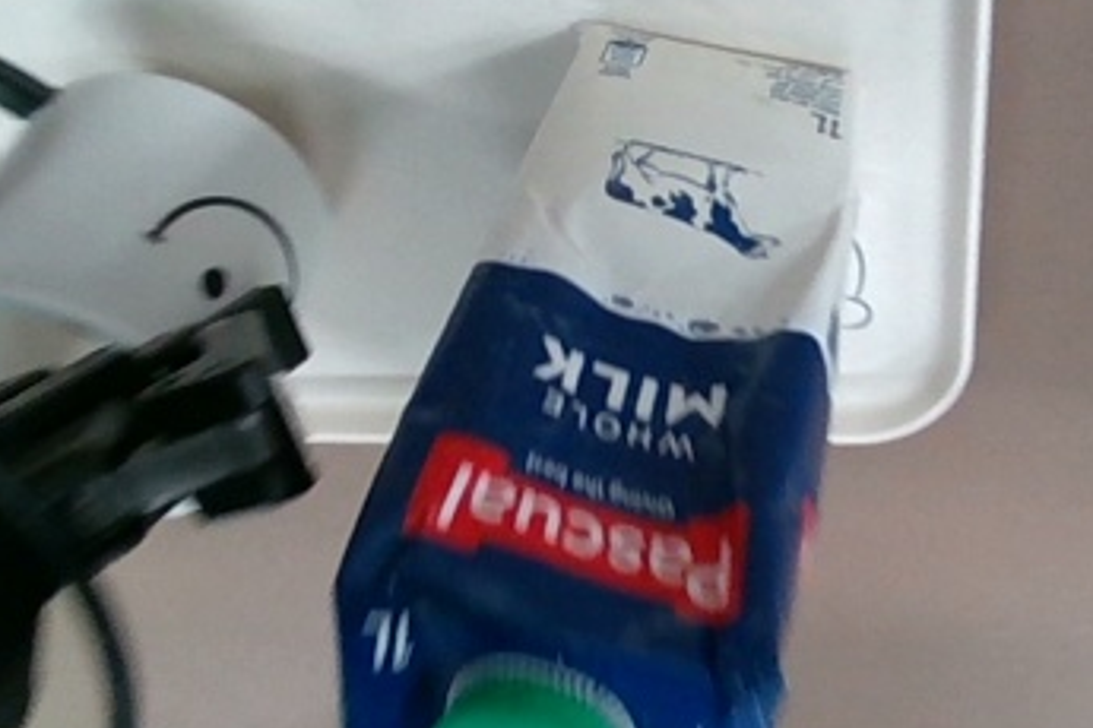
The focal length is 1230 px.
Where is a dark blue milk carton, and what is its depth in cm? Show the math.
Position in the image: (616, 460)
Edges: (386, 452), (810, 531)
Size in the image = √((810 - 386)² + (531 - 452)²) = 431 px
Physical size ≈ 7.4 cm
Depth = focal length · physical size / size in the image = 1230 · 7.4 / 431 = 21.1 cm
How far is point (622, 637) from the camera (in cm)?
18.4
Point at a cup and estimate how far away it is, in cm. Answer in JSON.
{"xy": [109, 219], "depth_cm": 28.4}
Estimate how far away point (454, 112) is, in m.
0.35
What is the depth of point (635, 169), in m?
0.27
